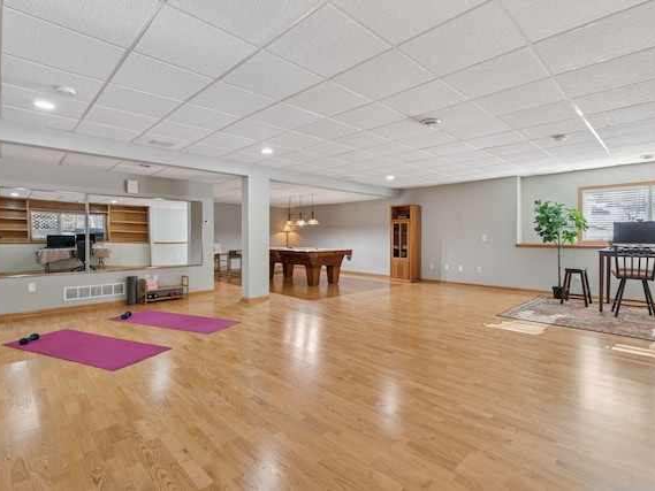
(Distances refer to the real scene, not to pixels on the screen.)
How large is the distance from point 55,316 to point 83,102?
350cm

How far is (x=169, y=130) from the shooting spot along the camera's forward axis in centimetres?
403

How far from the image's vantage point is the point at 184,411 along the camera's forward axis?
7.34 ft

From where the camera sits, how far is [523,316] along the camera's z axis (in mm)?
4991

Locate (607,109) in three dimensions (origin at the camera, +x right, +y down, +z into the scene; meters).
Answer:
(2.86, -1.39, 3.54)

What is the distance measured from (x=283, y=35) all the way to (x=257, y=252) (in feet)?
14.1

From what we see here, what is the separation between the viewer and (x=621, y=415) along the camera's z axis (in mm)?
2245

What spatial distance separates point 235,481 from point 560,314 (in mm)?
5286

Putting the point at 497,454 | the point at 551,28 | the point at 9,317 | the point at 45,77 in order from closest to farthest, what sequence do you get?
1. the point at 497,454
2. the point at 551,28
3. the point at 45,77
4. the point at 9,317

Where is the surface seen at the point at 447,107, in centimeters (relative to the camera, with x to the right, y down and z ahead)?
(121, -140, 344)

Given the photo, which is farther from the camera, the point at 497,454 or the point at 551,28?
the point at 551,28

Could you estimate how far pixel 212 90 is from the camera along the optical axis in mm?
2953

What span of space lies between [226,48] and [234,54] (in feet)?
0.28

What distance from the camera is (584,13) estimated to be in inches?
79.8

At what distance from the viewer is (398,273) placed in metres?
9.07

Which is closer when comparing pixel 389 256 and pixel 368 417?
pixel 368 417

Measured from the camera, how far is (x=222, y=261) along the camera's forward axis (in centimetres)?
1155

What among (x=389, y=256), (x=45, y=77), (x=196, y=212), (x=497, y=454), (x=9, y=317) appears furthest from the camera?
(x=389, y=256)

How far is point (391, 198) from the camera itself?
9631 millimetres

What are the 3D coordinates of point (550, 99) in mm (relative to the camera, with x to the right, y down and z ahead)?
(2119, -1390, 3264)

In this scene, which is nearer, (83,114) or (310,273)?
(83,114)

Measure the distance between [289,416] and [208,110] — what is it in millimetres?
2971

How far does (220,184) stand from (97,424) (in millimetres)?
6148
